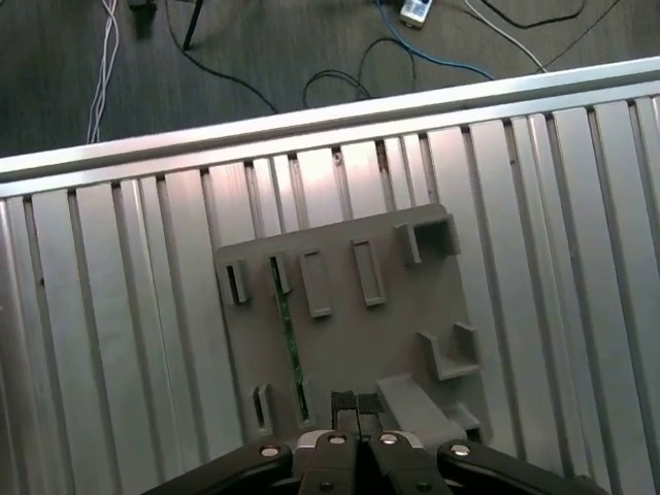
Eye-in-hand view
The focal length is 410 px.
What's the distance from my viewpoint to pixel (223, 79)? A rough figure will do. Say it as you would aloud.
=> One hundred twenty centimetres
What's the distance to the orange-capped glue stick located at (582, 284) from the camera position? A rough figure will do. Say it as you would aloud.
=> Not in view
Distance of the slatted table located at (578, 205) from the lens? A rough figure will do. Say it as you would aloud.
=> Thirty-seven centimetres
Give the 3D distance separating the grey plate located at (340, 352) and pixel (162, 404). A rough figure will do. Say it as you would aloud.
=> Sixteen centimetres
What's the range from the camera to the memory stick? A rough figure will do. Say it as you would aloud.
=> Thirty-three centimetres
